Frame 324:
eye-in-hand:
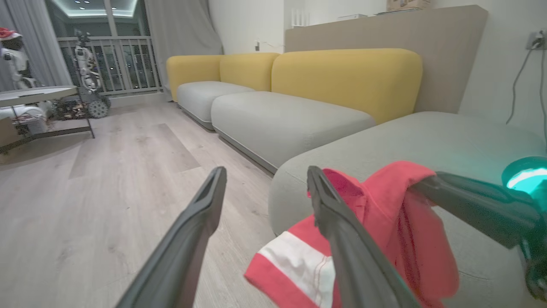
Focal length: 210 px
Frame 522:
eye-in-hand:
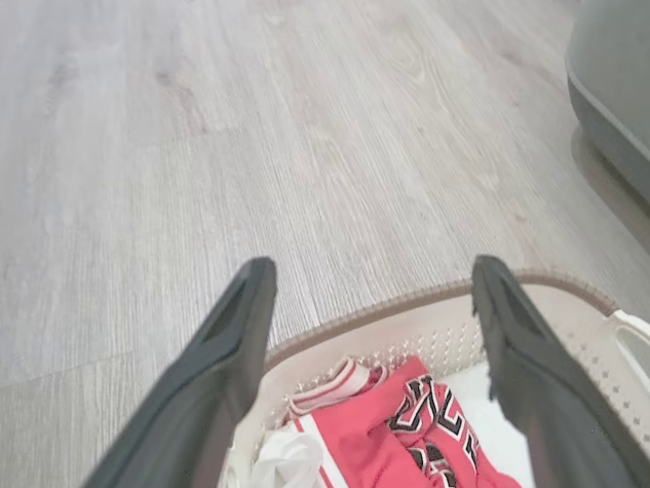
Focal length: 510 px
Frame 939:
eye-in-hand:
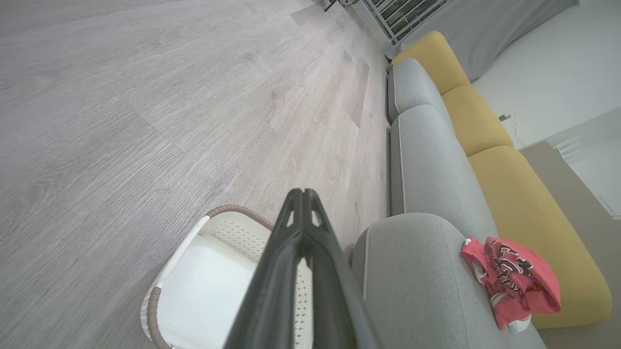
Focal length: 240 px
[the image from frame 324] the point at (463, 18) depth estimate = 98.5cm
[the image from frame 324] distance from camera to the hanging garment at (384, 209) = 14.1cm
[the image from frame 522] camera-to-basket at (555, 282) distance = 36.2cm
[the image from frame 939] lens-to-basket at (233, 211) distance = 41.1cm
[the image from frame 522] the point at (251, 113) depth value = 74.6cm
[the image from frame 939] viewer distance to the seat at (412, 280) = 54.6cm
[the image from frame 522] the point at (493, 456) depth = 38.9cm
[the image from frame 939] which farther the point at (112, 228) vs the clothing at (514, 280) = the clothing at (514, 280)
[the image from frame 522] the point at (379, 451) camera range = 36.4cm
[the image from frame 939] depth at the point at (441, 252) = 56.9cm
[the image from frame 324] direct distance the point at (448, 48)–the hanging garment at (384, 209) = 138.8cm
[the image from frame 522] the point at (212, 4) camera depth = 94.8cm
